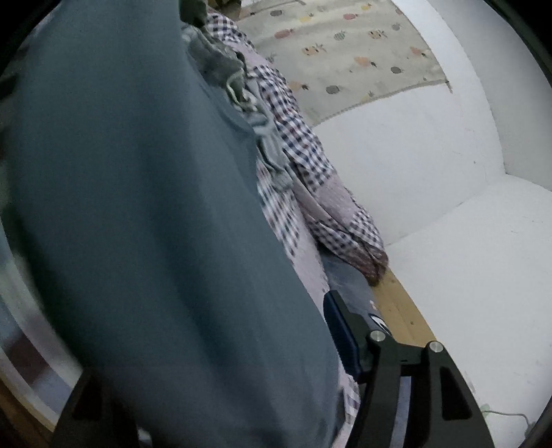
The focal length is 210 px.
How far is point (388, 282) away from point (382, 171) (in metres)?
0.782

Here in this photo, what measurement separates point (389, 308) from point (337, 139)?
1098 millimetres

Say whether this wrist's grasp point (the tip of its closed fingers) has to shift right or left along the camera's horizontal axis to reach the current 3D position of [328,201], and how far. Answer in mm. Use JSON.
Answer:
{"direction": "right", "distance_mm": 256}

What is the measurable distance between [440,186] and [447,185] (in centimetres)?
9.8

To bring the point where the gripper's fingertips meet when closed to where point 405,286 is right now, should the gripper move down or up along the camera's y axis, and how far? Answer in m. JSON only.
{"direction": "down", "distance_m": 0.259}

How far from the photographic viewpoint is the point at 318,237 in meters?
1.056

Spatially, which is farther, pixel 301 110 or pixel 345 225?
pixel 301 110

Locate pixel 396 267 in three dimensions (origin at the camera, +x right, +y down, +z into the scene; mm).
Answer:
(865, 200, 1284)

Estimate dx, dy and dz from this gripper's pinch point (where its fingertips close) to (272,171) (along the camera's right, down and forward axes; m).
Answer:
(0.000, -0.227, 0.450)

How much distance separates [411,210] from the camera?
1.435 m

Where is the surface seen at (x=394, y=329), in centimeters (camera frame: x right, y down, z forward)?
(59.2, 43.9, 83.4)

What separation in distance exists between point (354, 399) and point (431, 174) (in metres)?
1.708

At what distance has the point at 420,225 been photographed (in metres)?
1.483

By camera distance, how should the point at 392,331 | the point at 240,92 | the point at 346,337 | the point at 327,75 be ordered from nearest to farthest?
the point at 346,337 → the point at 240,92 → the point at 392,331 → the point at 327,75

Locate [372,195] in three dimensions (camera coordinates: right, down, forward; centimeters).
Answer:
(72.7, -31.5, 140.7)

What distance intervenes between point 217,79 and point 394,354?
0.442 meters

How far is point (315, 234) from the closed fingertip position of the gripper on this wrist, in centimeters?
94.7

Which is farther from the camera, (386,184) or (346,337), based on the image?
(386,184)

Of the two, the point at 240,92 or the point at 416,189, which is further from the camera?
the point at 416,189

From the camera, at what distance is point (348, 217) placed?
0.975 m

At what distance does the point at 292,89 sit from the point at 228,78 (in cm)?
108.4

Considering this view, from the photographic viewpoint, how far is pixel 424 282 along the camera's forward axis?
3.380 feet

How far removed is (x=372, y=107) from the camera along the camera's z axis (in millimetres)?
1145

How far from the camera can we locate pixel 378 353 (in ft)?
0.212

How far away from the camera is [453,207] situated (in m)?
1.401

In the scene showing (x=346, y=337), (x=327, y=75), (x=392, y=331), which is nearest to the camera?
(x=346, y=337)

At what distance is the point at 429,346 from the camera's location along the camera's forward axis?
66mm
